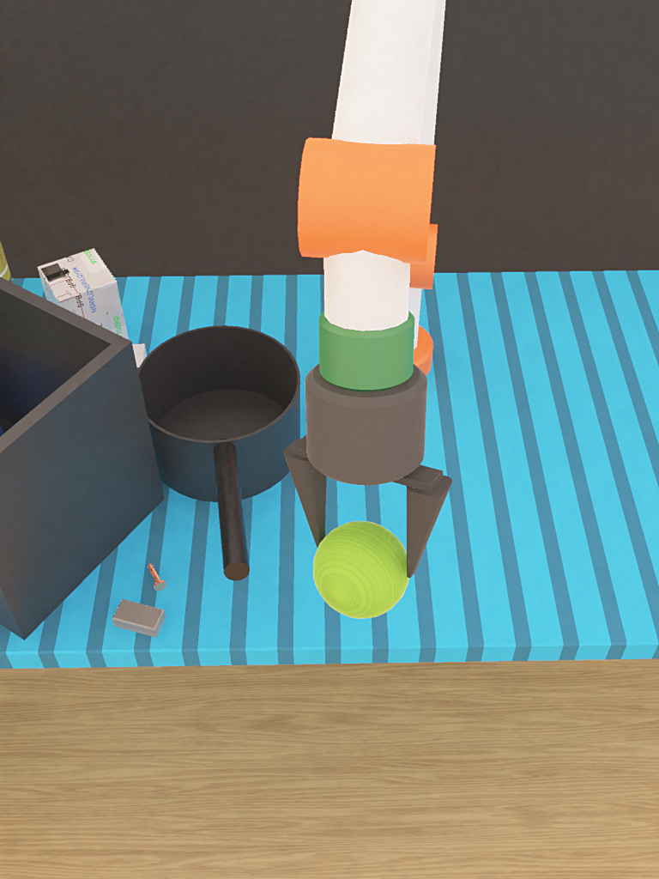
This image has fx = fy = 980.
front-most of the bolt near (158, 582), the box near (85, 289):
bolt
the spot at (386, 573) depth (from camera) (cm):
66
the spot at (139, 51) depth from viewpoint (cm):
126
